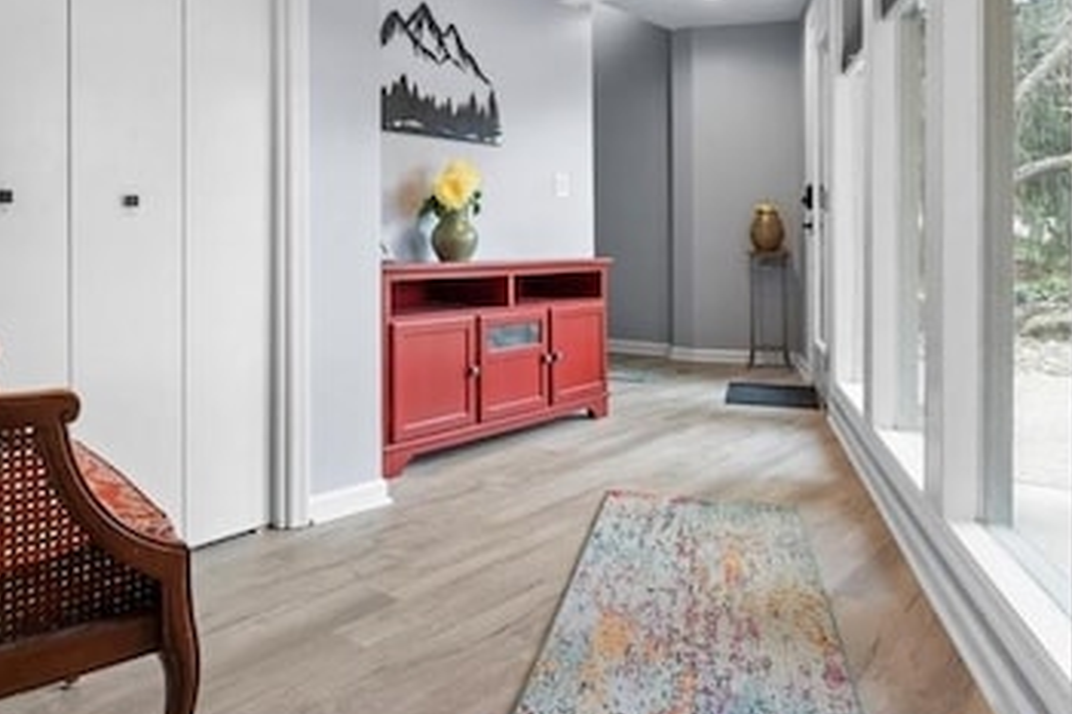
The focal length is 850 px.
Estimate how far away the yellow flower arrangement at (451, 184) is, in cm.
372.9
